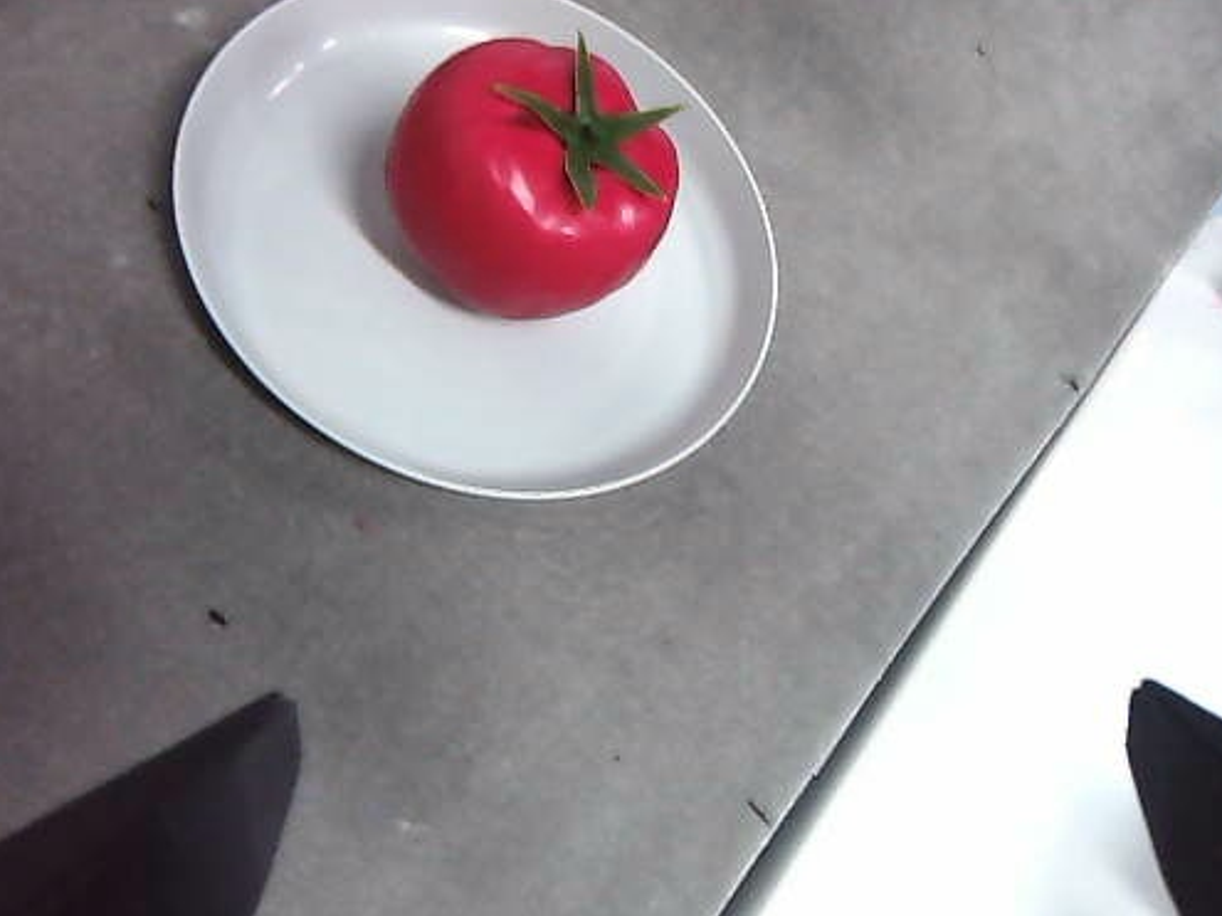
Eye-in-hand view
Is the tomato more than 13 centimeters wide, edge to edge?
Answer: Nope
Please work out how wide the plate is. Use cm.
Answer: 18.6 centimeters
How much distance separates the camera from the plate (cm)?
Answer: 35.4 centimeters
